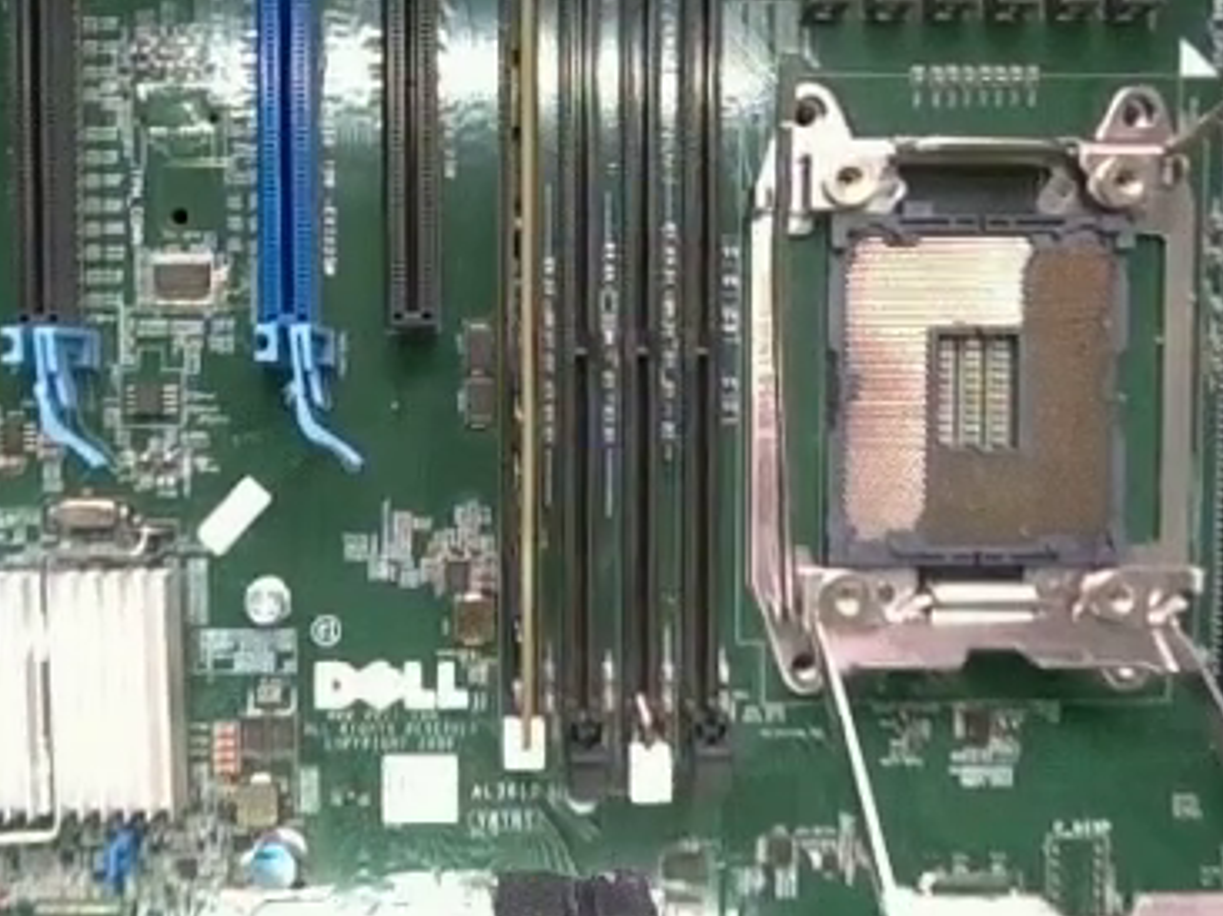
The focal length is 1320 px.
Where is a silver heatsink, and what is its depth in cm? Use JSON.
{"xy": [41, 670], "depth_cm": 22.0}
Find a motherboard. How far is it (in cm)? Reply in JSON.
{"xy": [589, 342], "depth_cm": 22.3}
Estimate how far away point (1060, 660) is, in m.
0.214
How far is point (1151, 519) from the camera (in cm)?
22.7
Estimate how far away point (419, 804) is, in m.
0.229
